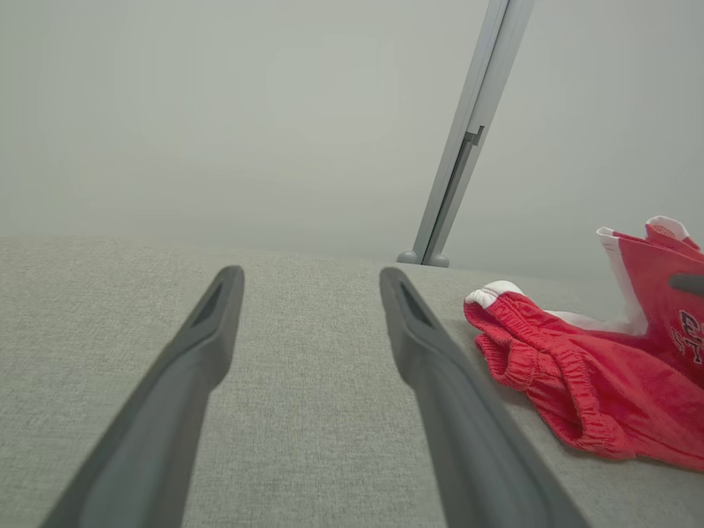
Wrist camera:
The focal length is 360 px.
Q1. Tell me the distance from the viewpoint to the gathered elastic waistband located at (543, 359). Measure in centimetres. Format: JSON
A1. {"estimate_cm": 25.5}

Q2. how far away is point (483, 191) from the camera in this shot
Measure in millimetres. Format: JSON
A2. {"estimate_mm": 722}

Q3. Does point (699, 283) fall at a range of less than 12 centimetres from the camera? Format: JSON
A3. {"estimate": false}

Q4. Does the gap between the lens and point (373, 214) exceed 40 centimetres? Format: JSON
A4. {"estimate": true}

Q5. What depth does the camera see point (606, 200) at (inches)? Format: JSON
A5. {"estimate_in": 29.7}

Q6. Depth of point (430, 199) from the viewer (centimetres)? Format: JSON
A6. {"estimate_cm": 71.8}

